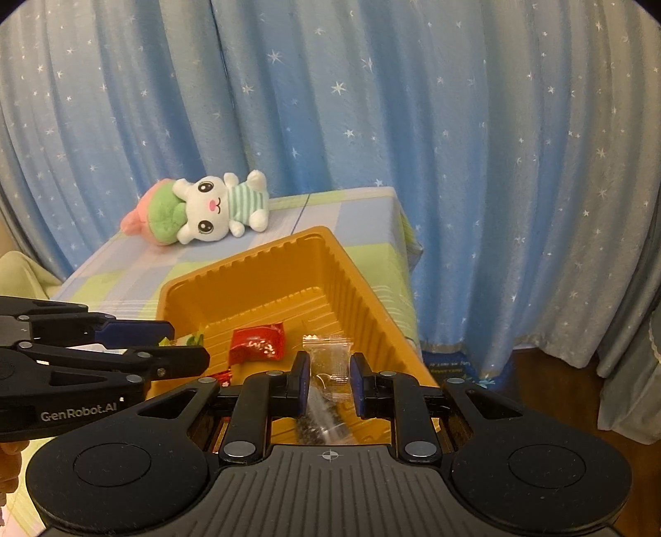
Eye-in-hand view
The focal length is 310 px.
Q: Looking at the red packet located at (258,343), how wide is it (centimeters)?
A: It's about 3.5 cm across.
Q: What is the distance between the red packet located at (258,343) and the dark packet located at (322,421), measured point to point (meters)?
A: Estimated: 0.106 m.
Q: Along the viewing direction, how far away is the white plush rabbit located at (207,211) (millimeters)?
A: Looks like 514 mm.
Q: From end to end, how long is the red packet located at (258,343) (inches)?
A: Around 2.2 in, longest side.
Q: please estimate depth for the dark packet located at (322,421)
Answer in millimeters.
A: About 220 mm.
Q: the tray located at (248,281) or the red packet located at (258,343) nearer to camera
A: The red packet is in front.
